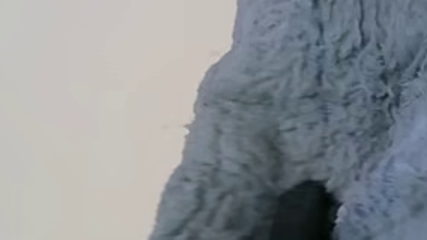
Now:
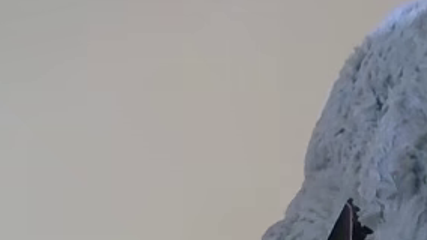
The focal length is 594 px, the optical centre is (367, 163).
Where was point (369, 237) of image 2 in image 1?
on the gripper
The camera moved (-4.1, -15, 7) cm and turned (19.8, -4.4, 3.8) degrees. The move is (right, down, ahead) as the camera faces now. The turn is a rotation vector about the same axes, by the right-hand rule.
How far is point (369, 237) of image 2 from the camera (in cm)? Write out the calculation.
Same point in image 1: it moves with the camera, so can't triangulate
Depth ≈ 9.6 cm
